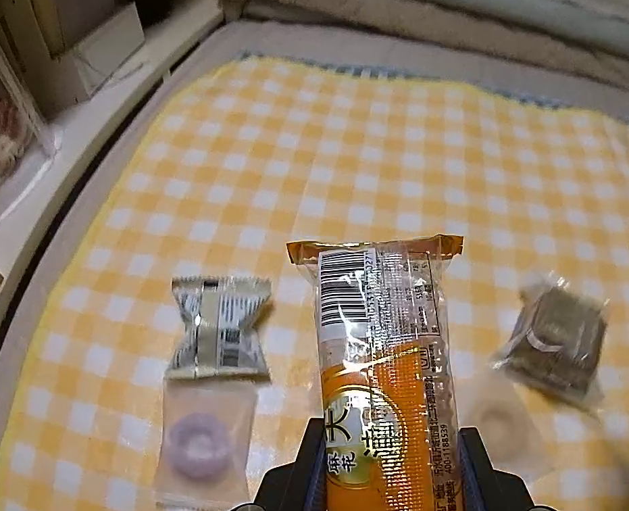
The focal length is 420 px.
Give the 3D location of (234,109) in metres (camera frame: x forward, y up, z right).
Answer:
(0.407, 0.147, -0.083)

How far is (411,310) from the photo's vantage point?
0.357 feet

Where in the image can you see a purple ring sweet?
(198,442)

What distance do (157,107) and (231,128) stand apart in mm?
151

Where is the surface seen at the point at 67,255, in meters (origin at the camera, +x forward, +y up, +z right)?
(0.317, 0.009, -0.208)

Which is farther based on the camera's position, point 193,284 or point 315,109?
point 315,109

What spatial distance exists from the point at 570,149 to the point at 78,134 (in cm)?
54.0

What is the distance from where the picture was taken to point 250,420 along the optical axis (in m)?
0.233

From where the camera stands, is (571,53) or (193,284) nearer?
(193,284)

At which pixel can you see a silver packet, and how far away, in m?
(219,334), 0.266 m

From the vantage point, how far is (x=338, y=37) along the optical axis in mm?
571

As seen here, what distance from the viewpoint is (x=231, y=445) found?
0.725 feet

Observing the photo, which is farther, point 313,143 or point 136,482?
point 313,143

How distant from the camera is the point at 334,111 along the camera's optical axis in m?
0.421

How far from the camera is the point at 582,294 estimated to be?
28.1 centimetres

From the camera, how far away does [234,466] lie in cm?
21.3

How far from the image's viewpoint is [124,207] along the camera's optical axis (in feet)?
1.078

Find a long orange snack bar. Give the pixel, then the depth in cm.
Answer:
(384,398), 9.7 cm

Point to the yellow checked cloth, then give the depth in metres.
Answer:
[459,161], 0.373 metres

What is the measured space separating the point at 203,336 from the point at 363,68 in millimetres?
393

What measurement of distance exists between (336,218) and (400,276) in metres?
0.220
